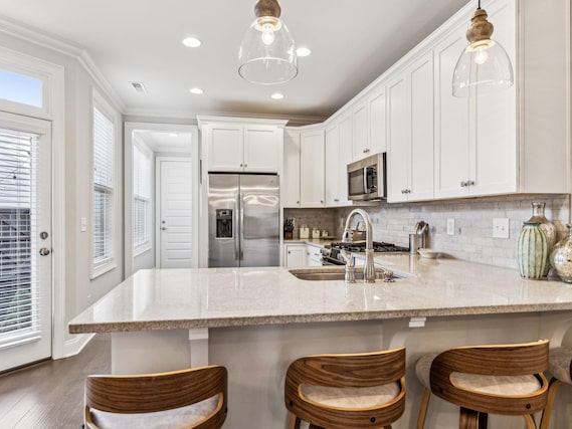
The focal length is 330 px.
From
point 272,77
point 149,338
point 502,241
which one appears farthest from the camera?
point 502,241

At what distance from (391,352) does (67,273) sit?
286 centimetres

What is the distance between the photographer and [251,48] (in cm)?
123

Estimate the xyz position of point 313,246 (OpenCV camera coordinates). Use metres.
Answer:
(0.32, 0.38, 3.96)

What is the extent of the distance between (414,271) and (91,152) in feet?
10.2

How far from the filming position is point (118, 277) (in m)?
4.16

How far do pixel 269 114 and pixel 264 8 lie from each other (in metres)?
3.64

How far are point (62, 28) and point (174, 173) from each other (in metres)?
4.25

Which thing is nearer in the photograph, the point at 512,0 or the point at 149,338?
the point at 149,338

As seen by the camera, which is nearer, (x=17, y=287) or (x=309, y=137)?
(x=17, y=287)

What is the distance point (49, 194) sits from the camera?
2731mm

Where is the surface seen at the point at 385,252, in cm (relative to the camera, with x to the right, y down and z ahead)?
(87, 33, 294)

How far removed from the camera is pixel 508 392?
1219 millimetres

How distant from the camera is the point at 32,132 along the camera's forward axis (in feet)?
8.60

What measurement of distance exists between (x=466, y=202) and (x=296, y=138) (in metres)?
2.55

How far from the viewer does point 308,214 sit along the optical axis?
4.85 metres

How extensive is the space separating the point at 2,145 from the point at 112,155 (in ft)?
5.00

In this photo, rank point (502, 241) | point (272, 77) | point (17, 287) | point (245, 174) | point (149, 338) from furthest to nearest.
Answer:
1. point (245, 174)
2. point (17, 287)
3. point (502, 241)
4. point (272, 77)
5. point (149, 338)

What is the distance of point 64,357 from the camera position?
279cm

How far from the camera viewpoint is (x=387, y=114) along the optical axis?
2906mm

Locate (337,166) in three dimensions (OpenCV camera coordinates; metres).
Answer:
(0.62, -0.59, 4.05)

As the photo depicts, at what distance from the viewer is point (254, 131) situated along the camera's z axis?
4.24 meters
